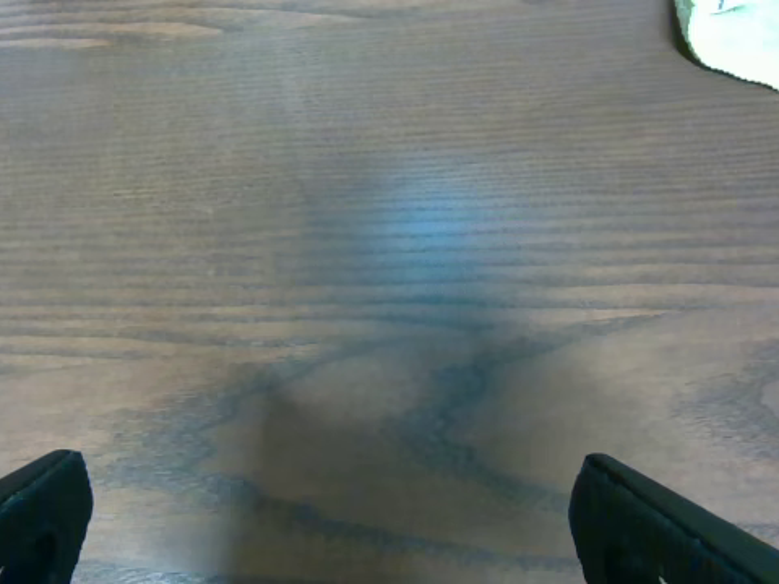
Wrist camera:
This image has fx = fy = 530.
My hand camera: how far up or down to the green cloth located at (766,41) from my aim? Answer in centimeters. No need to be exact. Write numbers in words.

Seven centimetres up

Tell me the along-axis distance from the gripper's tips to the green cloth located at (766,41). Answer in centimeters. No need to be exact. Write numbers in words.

Twenty-one centimetres

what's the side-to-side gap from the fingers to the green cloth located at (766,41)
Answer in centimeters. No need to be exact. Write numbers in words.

Twenty-one centimetres to the right

